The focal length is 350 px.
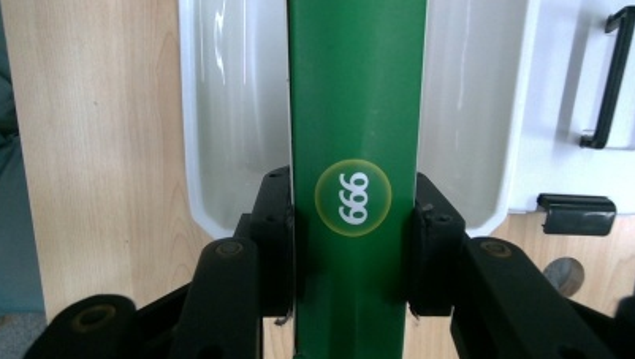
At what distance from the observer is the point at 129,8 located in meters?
0.269

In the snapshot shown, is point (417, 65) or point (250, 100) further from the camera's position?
point (250, 100)

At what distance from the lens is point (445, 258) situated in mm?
79

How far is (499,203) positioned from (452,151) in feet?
0.412

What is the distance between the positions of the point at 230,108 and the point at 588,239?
14.90 inches

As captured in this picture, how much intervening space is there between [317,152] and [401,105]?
0.068ft

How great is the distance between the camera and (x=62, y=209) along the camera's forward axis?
29.8 centimetres

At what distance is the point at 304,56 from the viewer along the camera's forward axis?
72mm

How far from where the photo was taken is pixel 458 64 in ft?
0.974

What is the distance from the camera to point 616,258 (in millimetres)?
363

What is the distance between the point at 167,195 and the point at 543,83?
33.7 centimetres

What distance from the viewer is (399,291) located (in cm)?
8.5

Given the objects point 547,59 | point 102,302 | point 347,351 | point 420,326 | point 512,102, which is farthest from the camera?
point 420,326

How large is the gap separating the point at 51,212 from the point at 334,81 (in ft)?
1.083

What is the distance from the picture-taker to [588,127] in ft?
0.977

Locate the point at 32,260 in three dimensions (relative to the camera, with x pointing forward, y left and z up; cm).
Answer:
(37.6, 31.5, -8.9)

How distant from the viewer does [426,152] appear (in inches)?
12.38

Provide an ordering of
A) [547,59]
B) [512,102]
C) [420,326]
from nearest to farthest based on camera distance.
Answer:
[512,102] < [547,59] < [420,326]

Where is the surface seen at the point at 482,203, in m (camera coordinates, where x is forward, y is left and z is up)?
(0.206, -0.098, -0.014)

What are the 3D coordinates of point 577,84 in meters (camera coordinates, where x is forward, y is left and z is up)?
(0.289, -0.219, 0.080)

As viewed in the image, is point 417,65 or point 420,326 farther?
point 420,326

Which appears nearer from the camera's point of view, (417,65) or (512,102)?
(417,65)

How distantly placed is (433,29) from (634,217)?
0.944ft
